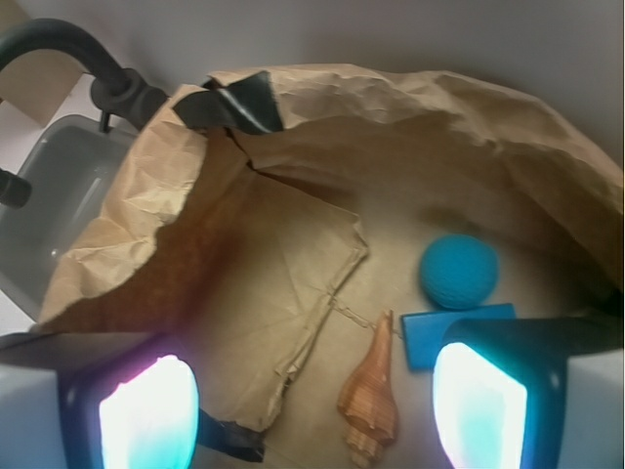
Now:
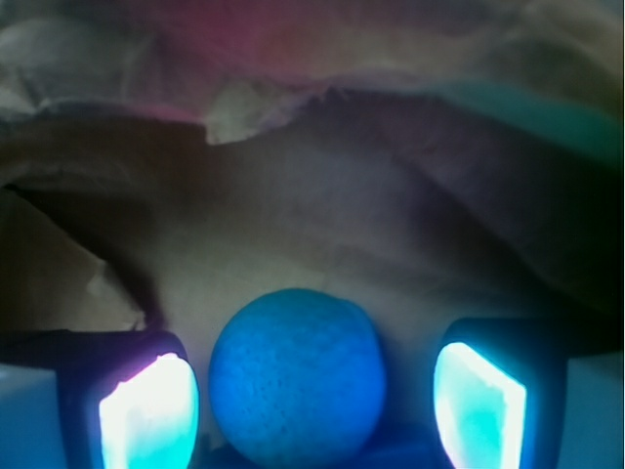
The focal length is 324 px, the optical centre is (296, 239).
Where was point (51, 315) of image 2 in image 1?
[292, 243]
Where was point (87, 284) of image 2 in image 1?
[319, 228]
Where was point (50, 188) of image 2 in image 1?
[291, 173]
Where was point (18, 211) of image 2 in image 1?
[263, 184]
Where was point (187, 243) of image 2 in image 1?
[382, 212]
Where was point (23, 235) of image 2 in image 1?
[268, 198]
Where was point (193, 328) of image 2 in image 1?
[385, 254]
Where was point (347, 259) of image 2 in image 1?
[468, 225]
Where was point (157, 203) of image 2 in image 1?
[366, 190]
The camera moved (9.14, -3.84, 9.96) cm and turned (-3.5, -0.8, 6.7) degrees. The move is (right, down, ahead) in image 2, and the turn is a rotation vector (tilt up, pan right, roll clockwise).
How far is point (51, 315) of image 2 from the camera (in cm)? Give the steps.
Same point in image 1: (292, 243)
Lens distortion: too large to triangulate
Estimated depth ≈ 11.4 cm
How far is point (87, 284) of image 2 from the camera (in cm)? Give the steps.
Same point in image 1: (319, 228)
Lens distortion: too large to triangulate
Estimated depth ≈ 11.2 cm
